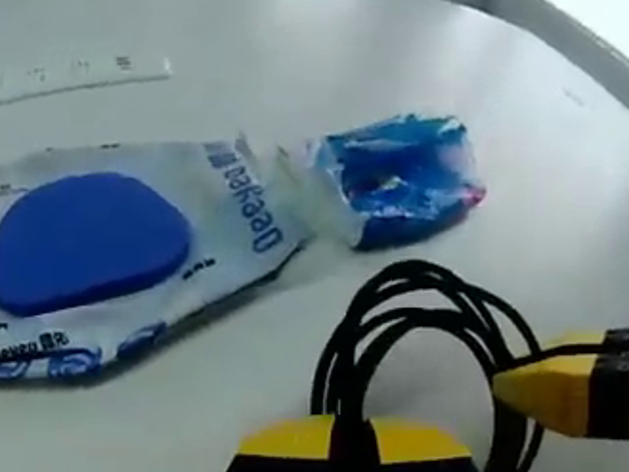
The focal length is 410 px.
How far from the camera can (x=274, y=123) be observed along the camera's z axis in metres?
0.289

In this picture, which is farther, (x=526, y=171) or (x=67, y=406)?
(x=526, y=171)

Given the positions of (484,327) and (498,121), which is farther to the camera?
(498,121)

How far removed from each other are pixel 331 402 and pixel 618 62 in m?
2.176

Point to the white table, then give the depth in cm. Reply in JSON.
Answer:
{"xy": [354, 67], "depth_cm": 37.6}

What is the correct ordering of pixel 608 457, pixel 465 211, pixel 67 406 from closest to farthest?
1. pixel 67 406
2. pixel 608 457
3. pixel 465 211

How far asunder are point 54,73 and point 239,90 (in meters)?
0.174

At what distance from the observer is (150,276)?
0.579 feet

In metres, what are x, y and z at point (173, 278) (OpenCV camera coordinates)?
(-0.067, 0.020, 0.182)

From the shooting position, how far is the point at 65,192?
19.0cm

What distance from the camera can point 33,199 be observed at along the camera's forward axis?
0.594 feet

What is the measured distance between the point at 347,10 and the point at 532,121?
29.0 cm

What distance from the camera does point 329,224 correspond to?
236mm

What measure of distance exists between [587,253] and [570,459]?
0.600ft

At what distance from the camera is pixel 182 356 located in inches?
6.67

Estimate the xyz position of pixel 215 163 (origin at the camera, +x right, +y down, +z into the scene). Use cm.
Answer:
(-6.0, -4.3, 23.7)

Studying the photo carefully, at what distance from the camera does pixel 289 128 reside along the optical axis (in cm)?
28.8

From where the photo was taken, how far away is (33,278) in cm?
15.6
